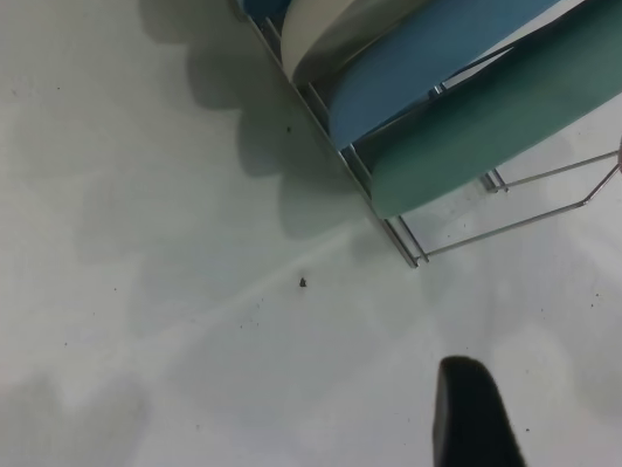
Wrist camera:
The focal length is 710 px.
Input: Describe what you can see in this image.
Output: A metal wire rack holding several round, plate-like items stands on a pale, speckled surface at the top right. The items cast soft shadows across the surface, which has small dark specks scattered over it. A dark, blurry object, probably part of the gripper, pokes in at the bottom edge.
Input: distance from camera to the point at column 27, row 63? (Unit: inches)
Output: The camera is 11.2 in from the point at column 27, row 63.
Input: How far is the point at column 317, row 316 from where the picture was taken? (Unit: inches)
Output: The depth is 13.2 in.
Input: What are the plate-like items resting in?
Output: A metal wire rack
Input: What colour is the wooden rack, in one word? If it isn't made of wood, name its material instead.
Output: Metal
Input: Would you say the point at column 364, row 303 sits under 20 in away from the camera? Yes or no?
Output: yes
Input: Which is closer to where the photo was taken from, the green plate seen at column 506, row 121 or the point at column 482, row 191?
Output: The green plate seen at column 506, row 121, it seems.
